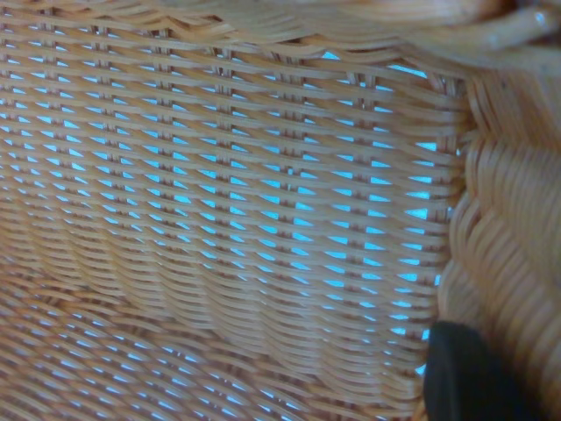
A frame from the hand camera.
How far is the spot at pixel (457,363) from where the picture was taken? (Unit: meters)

The spot at pixel (457,363) has a depth from the camera of 0.102m.

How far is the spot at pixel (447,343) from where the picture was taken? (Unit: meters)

The spot at pixel (447,343) has a depth from the camera of 0.111m.

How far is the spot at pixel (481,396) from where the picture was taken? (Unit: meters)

The spot at pixel (481,396) has a depth from the camera of 0.090m.

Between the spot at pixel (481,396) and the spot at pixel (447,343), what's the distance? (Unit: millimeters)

The 3D distance between the spot at pixel (481,396) and the spot at pixel (447,343) comes to 21mm.

